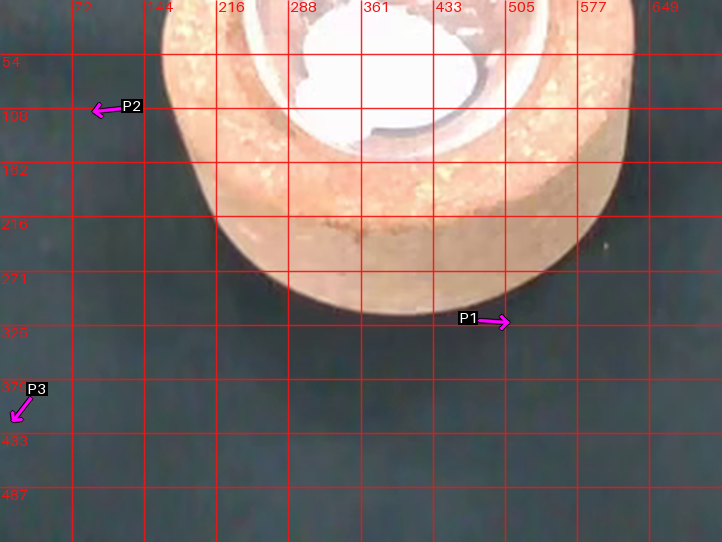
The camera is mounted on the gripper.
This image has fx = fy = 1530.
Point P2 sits 11.4 inches from the camera.
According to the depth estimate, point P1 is 10.3 inches from the camera.
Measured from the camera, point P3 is 10.2 inches away.
